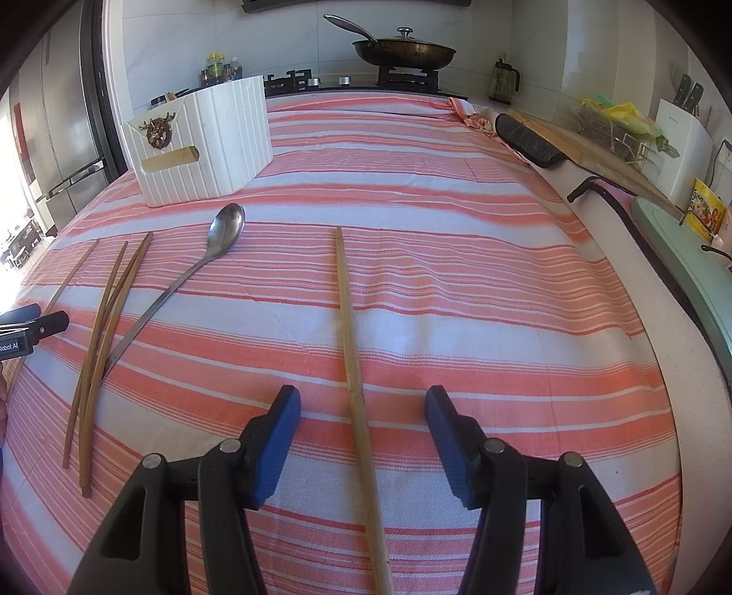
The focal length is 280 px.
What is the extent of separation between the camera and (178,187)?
0.788 ft

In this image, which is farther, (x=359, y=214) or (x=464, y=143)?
(x=464, y=143)

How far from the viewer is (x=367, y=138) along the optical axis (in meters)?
0.355

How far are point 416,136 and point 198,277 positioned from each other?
1.268ft

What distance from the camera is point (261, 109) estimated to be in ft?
0.816

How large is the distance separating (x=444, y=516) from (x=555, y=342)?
0.113m

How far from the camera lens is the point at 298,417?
11.1cm

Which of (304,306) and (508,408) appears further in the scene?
(304,306)

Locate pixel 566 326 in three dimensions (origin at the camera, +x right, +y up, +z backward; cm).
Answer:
(12.8, -0.6, -14.1)

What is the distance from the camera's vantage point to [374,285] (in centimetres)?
16.4

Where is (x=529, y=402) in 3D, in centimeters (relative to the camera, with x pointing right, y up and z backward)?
(8.2, -4.2, -11.4)

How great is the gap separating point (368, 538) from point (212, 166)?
0.314 meters

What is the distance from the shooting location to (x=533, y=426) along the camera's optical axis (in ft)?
0.349

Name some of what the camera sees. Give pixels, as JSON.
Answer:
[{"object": "yellow packet", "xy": [707, 208]}]

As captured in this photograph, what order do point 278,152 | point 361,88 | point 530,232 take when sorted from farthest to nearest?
point 361,88 → point 278,152 → point 530,232

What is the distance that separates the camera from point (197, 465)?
2.60 inches

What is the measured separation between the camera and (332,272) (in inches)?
6.82

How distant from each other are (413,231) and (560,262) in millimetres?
119
